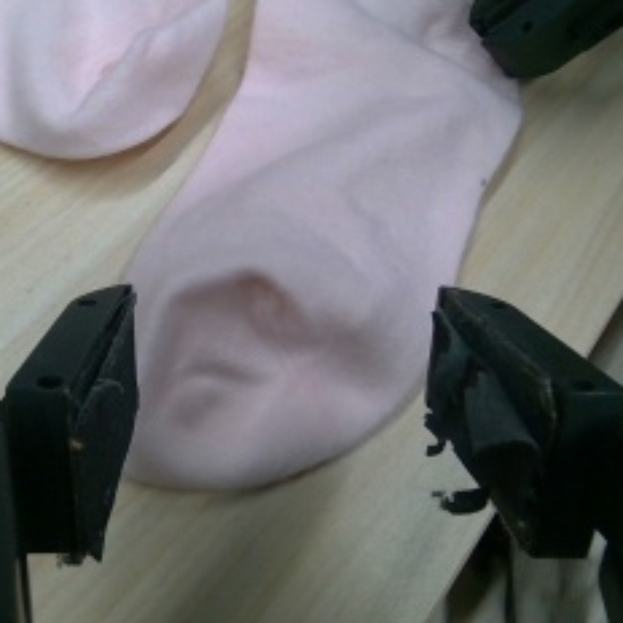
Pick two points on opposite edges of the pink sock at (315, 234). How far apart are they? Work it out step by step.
True size: about 7.0 cm
Edge pixels: (185, 186), (442, 282)
Apparent size = sqrt((442 - 185)^2 + (282 - 186)^2) = 274 px
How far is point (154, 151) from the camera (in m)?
0.158
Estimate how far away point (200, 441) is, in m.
0.129
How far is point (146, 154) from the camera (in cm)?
15.7
